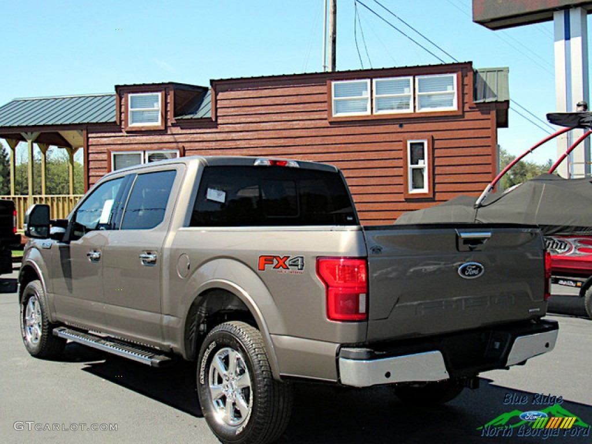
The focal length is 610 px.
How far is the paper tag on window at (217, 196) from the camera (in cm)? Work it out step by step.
Opposite edges: (206, 193), (226, 198)
Real span ≈ 16.1 cm
Apparent span = √((226 - 206)² + (198 - 193)²) = 21 px
Distance from the camera = focal length × real span / apparent span = 610 × 16.1 / 21 = 467.7 cm
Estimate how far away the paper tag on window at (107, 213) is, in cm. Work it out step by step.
Opposite edges: (109, 199), (103, 223)
Real span ≈ 23.7 cm
Apparent span = √((109 - 103)² + (223 - 199)²) = 25 px
Distance from the camera = focal length × real span / apparent span = 610 × 23.7 / 25 = 578.3 cm
